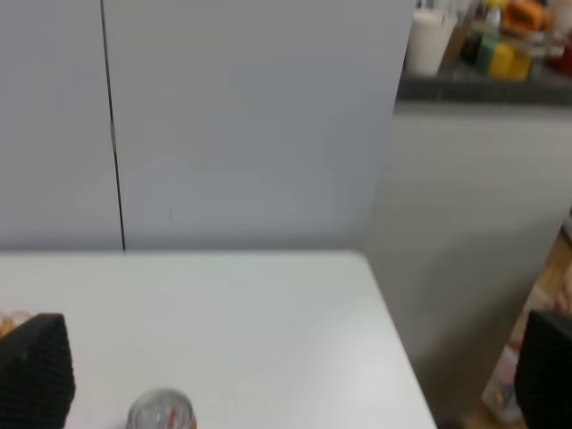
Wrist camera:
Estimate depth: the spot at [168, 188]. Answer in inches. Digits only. 30.7
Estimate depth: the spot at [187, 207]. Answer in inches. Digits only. 31.6
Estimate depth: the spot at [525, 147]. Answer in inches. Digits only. 38.0
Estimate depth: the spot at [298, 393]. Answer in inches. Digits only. 25.8
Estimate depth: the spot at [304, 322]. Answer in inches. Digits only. 30.2
